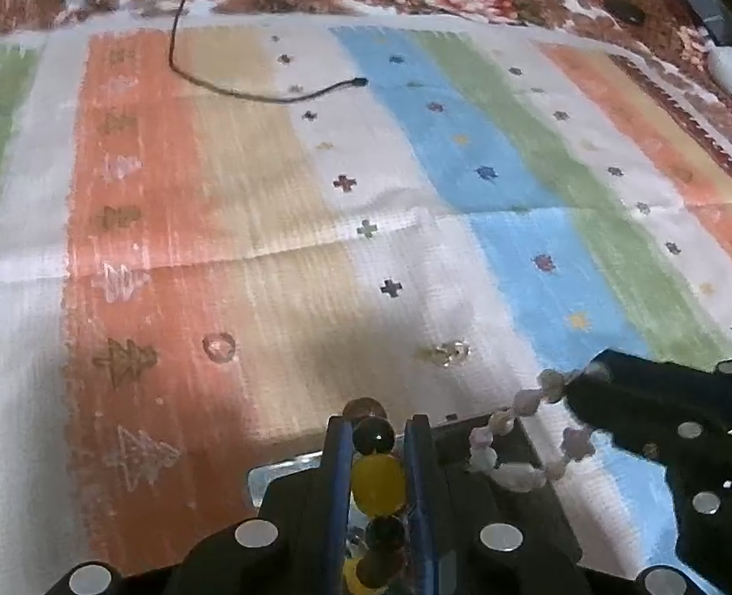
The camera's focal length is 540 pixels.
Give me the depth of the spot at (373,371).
0.343 m
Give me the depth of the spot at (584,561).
0.272 m
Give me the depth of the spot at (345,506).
0.089 m
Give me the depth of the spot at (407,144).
0.507 m
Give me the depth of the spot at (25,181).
0.386 m
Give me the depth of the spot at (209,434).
0.291 m
